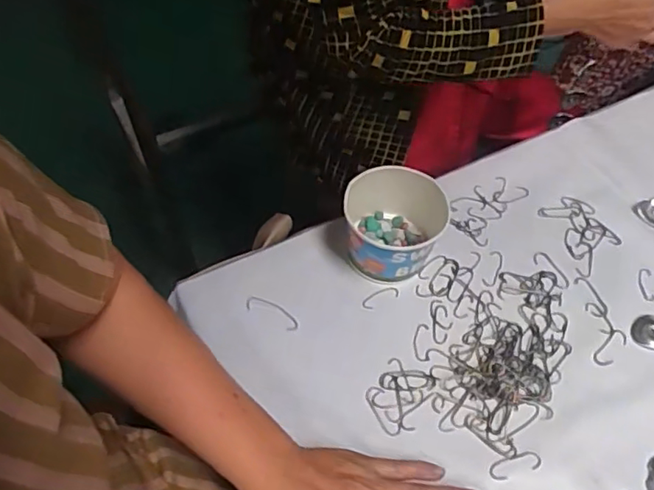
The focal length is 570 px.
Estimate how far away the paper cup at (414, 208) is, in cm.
53.9
